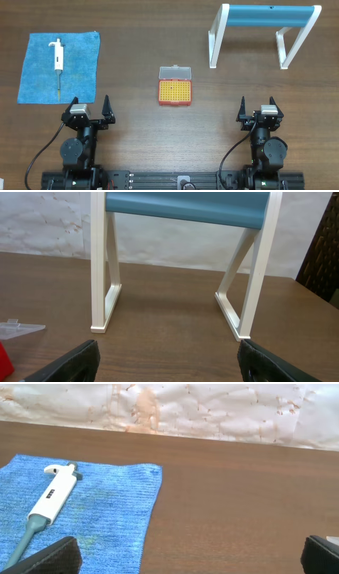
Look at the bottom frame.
Which way should the end effector shift to line up with the pipette at <52, 497>, left or right?
[A] right [B] left
[B] left
Which direction and how far sideways to align the fingertips with the cloth at <120, 513>?
[A] 4.3 inches right [B] 4.3 inches left
[B] 4.3 inches left
How much more forward travel do the fingers need to be level with the pipette at <52, 497>?
[A] 3.9 inches [B] 7.6 inches [C] 2.0 inches
[B] 7.6 inches
camera to the cloth at <120, 513> distance pls
[A] 36.1 inches [B] 22.0 inches [C] 8.2 inches [D] 13.4 inches
[D] 13.4 inches
